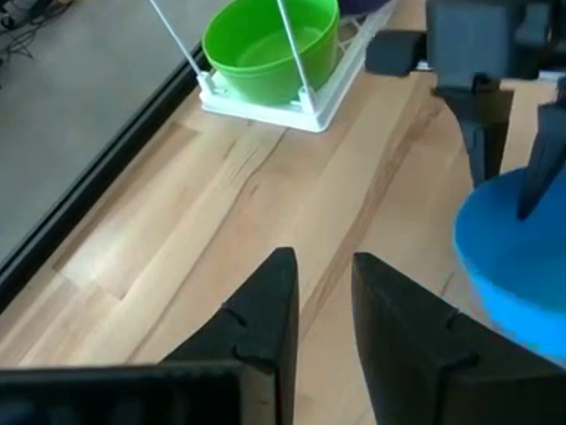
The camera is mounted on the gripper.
Within the camera frame, is the rack at pixel (x=307, y=112) situated up or down from the green bowl at pixel (x=246, y=46)?

down

Along the gripper's pointing axis, does a displacement of 70 cm bring the fingertips beyond the plane level with the rack at pixel (x=307, y=112)?

yes

From the camera's view, is my hand to the right of the green bowl at pixel (x=246, y=46)?

yes

